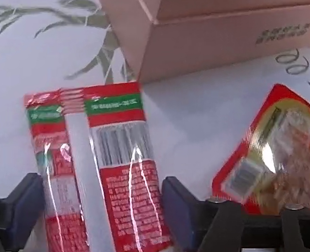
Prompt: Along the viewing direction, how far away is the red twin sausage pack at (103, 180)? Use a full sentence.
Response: The red twin sausage pack at (103, 180) lies at roughly 161 mm from the camera.

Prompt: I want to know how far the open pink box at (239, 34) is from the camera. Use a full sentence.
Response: In this image, the depth of the open pink box at (239, 34) is roughly 192 mm.

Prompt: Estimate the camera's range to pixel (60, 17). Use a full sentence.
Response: The camera's distance to pixel (60, 17) comes out to 215 mm.

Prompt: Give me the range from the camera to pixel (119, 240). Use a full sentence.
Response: The camera is separated from pixel (119, 240) by 150 mm.

